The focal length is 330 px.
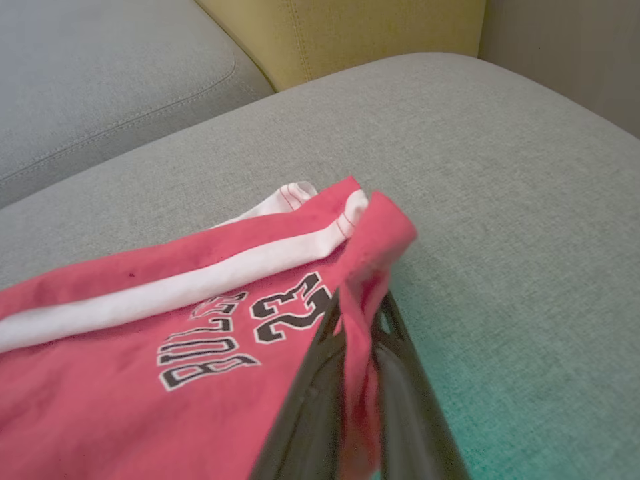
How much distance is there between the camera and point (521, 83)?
25.8 cm

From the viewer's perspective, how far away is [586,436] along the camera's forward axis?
0.097 m

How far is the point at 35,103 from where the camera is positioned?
0.436 meters

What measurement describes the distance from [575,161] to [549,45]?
1.125 ft

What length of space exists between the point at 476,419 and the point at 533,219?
0.104 metres

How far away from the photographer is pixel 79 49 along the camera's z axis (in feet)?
1.664

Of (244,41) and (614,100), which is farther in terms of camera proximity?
(244,41)

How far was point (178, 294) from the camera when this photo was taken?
0.149 metres

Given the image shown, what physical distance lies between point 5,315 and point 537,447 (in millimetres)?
221

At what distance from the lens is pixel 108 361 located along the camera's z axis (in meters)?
0.135

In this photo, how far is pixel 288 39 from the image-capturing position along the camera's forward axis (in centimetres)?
40.9

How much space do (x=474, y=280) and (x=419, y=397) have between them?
94 millimetres

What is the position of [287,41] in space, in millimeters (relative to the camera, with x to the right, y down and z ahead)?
(-38, -233, 412)

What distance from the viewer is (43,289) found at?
0.506 feet

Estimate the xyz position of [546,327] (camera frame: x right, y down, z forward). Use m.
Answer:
(0.092, 0.036, 0.122)

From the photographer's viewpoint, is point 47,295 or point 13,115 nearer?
point 47,295

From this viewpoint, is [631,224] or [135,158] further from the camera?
[135,158]

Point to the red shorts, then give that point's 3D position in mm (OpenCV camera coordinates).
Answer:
[98,347], at (-93, 46, 144)
